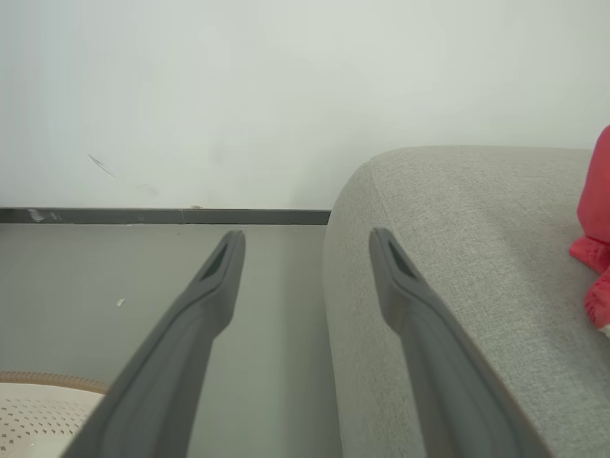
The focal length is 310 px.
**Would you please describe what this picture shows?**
Two gripper fingers reach into a view of a plain room with a pale wall, a smooth floor, a rounded fabric-covered piece of furniture, and parts of other items at the edges.

**I'd like to know which is nearer the camera: point [155, 286] or the dark skirting board @ [156, 216].**
Pretty sure it's point [155, 286].

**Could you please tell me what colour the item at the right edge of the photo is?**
The item at the right edge is red.

**By what amount is point [117, 275] deeper than point [58, 20]?**
Something like 145 mm.

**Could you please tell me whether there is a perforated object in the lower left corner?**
Yes, there is an object with small holes in the lower left corner.

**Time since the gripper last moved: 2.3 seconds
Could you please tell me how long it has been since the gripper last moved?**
It has been 2.3 seconds since the gripper last moved.

**depth of the white wall @ [199, 95]**
It's about 602 mm away.

